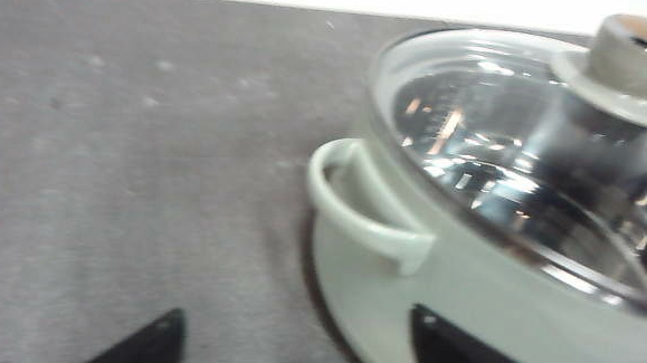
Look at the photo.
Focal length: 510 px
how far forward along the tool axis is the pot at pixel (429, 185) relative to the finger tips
~8 cm.
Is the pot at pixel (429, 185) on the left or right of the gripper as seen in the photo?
Right.
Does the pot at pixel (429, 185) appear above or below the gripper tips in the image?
Above.
